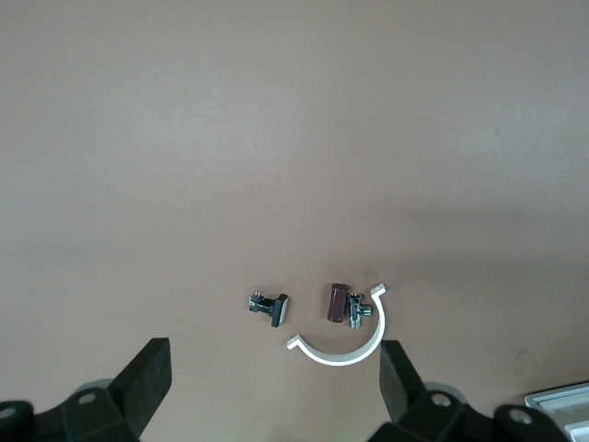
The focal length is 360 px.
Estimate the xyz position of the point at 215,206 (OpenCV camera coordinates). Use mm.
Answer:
(-140, -31, 611)

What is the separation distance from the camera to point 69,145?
611 mm

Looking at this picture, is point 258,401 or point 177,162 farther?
point 258,401

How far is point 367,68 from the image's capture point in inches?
21.84

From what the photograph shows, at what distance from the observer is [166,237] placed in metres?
0.627

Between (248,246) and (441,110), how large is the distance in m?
0.384

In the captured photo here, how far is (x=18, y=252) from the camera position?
2.140 ft

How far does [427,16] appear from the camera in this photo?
536 millimetres

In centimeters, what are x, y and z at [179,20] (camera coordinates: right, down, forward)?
(-18.8, -32.5, 56.3)

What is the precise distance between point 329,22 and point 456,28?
7.63 inches

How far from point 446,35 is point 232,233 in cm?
46.2

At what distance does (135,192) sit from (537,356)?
29.68 inches

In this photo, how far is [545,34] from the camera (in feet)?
1.733

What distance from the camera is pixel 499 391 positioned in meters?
0.632

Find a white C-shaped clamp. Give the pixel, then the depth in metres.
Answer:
(341, 359), 0.627 metres

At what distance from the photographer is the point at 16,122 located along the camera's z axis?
610 mm

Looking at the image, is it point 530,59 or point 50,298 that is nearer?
point 530,59
